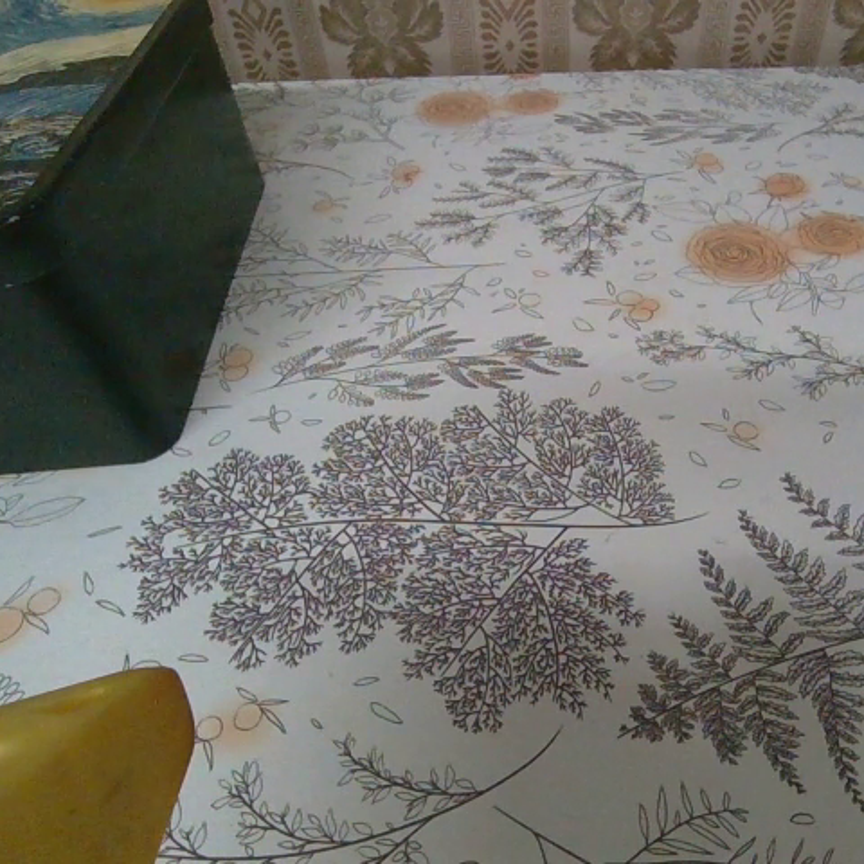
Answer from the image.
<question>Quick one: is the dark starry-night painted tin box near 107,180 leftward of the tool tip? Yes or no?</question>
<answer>Yes</answer>
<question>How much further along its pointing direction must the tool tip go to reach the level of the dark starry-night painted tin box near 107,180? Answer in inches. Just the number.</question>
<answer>5.2</answer>
